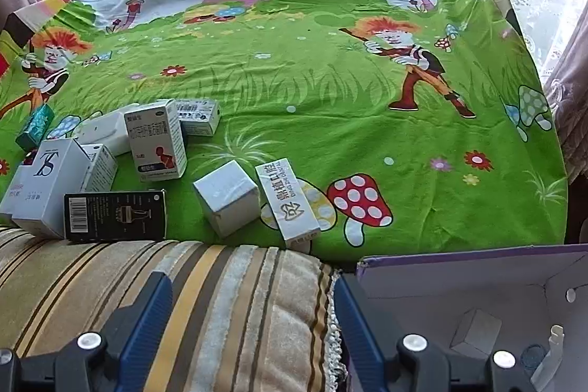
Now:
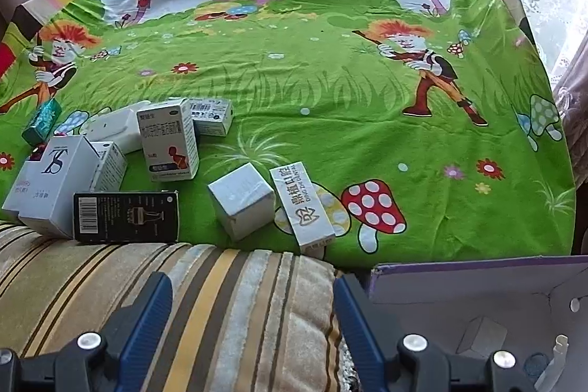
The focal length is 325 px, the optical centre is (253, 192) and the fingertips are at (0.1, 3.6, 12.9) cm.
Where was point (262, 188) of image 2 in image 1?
[246, 184]
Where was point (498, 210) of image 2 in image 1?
[486, 201]
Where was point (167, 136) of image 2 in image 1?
[154, 137]
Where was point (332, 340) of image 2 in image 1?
[317, 332]
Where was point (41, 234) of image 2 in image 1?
[34, 235]
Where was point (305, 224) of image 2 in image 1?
[290, 219]
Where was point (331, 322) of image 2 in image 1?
[316, 314]
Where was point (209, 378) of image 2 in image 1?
[191, 368]
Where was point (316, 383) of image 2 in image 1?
[300, 375]
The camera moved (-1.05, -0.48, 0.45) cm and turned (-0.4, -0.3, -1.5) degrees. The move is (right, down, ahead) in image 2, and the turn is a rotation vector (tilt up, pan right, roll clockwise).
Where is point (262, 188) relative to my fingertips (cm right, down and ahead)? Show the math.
Match in image 1: (246, 184)
Lens distortion: small
With the camera's turn undone = (246, 184) rotated by (0.4, 0.3, 1.5) degrees = (248, 182)
Shift in x = 248 - 262 = -14 px
Pixels from centre = 248 - 253 = -5 px
Depth = (focal length * move right - pixels from centre * move ahead) / shift = (325 * (-1.05) - (-5) * 0.45) / (-14) = (-341.25 - (-2.25)) / (-14) = -339 / (-14) = 24.2 cm
Right of the camera = (x - centre x) * depth / focal length = (262 - 253) * 24.2 / 325 = 0.7 cm
Down from the camera = (y - centre y) * depth / focal length = (188 - 192) * 24.2 / 325 = -0.3 cm
From the fingertips = (right, down, depth) - fingertips = (0.7, -0.3, 24.2) - (0.1, 3.6, 12.9) = (0.6, -3.9, 11.3) cm
Between the fingers? no
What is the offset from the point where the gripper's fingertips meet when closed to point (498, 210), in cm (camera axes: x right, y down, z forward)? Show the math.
Match in image 1: (486, 201)
Lens distortion: too large to triangulate
Depth by eye ≈ 25.0 cm
Right of the camera ≈ 23.7 cm
Down from the camera ≈ 1.8 cm
From the fingertips = (right, down, depth) - fingertips = (23.7, 1.8, 25.0) - (0.1, 3.6, 12.9) = (23.6, -1.8, 12.1) cm
Between the fingers? no
